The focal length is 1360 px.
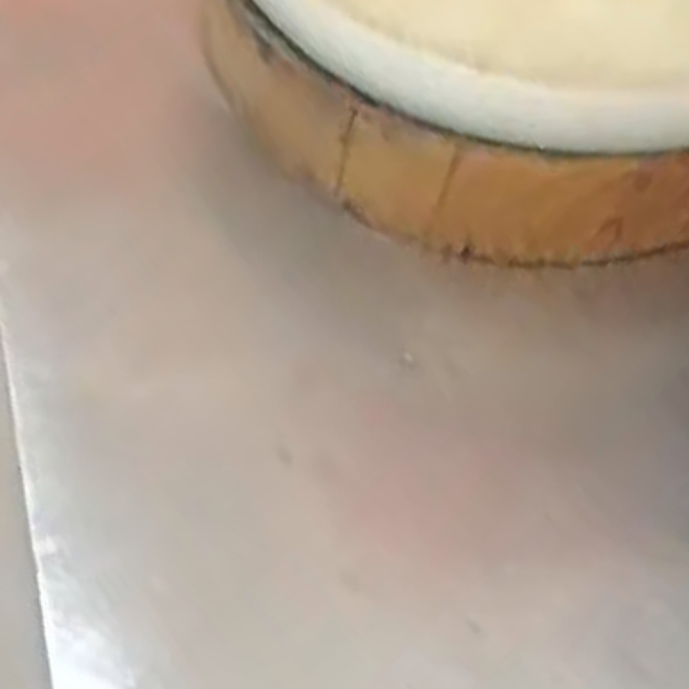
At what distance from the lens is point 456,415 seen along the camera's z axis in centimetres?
69.5

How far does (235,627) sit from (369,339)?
17.1 cm

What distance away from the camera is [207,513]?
25.34 inches

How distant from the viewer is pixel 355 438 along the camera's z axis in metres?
0.685

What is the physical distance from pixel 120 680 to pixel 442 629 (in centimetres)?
15.1

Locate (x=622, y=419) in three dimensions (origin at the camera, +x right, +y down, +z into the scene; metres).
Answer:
(0.138, 0.037, 0.697)

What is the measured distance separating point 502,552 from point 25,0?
419 millimetres

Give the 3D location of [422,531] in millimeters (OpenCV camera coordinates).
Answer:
(37, 89, 664)

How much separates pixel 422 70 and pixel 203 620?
0.887 ft

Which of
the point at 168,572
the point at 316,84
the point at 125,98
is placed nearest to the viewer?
the point at 168,572

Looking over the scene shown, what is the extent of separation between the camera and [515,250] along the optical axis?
71.7 cm

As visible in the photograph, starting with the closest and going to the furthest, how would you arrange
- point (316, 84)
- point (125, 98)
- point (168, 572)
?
point (168, 572)
point (316, 84)
point (125, 98)

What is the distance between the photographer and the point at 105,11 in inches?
30.71

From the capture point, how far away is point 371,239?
728 millimetres

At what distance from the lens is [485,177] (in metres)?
0.681

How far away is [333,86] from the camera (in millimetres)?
673

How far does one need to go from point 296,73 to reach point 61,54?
169 mm

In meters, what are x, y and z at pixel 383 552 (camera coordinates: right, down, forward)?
(0.018, 0.099, 0.654)

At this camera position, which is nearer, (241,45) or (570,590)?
(570,590)

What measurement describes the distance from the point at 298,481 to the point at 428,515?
0.213ft

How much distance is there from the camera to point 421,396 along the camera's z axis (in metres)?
0.698

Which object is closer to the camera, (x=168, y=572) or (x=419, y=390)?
(x=168, y=572)
